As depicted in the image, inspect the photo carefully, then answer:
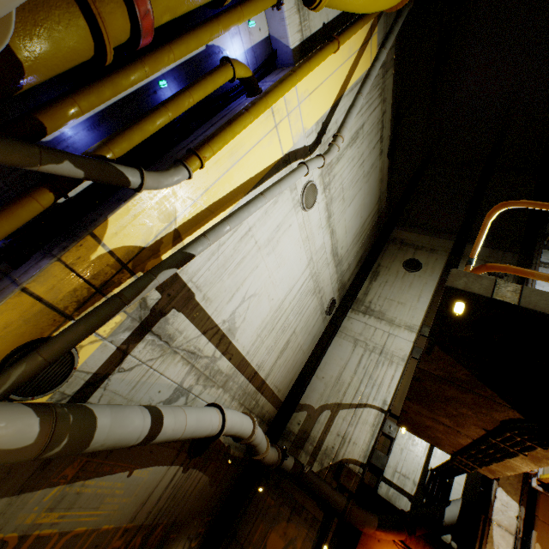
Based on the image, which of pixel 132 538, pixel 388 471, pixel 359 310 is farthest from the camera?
pixel 359 310

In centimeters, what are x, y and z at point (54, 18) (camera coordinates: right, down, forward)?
(-199, -231, 248)

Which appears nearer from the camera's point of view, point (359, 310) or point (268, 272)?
point (268, 272)

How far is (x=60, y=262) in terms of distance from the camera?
130 inches

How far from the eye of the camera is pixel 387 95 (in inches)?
392

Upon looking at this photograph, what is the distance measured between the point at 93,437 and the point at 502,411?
4.99 metres

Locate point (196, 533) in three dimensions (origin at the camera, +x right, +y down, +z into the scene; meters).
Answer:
(-2.30, 7.69, 8.13)

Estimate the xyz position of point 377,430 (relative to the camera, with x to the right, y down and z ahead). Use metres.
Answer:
(3.56, 5.36, 9.45)

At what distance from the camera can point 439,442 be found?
6023 millimetres

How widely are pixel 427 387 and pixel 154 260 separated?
15.5 ft

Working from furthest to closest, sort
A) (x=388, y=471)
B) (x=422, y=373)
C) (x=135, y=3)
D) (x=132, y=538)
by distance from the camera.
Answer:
(x=388, y=471) > (x=132, y=538) > (x=422, y=373) > (x=135, y=3)

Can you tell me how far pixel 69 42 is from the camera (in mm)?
2646

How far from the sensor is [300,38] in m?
5.49

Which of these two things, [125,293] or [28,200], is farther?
[125,293]

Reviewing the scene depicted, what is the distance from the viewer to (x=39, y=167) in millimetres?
2613

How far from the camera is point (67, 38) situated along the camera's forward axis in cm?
261

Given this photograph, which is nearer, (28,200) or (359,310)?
(28,200)

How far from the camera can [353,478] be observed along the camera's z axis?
8.64m

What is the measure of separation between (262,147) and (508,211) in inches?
571

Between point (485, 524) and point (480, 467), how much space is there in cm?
129

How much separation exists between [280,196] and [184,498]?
315 inches

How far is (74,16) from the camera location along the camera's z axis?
8.48 feet

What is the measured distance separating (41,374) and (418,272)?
13.6 meters
